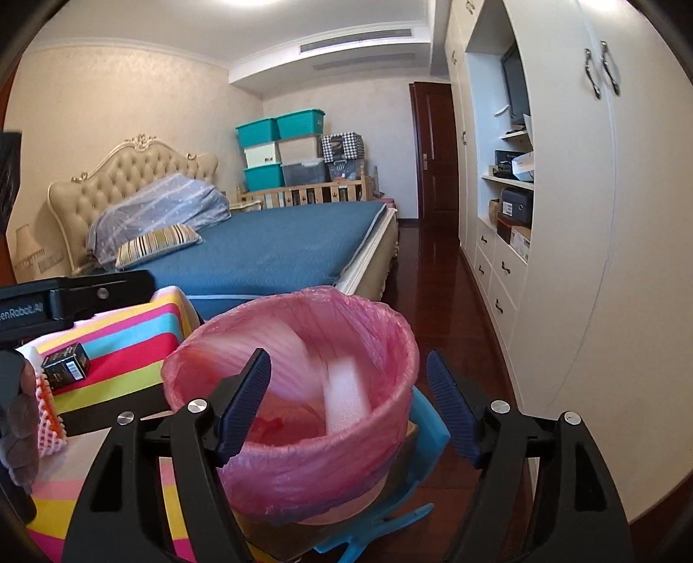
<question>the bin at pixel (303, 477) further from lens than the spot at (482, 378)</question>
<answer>No.</answer>
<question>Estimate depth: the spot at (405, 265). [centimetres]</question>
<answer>Approximately 246.4 cm.</answer>
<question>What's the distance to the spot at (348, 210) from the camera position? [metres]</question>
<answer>Approximately 1.760 m.</answer>
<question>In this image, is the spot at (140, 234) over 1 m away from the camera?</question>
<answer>Yes.</answer>
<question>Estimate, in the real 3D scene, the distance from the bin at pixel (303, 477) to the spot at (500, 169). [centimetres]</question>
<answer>Approximately 169.3 cm.</answer>
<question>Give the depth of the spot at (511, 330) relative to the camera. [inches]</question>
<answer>Approximately 39.2 in.</answer>
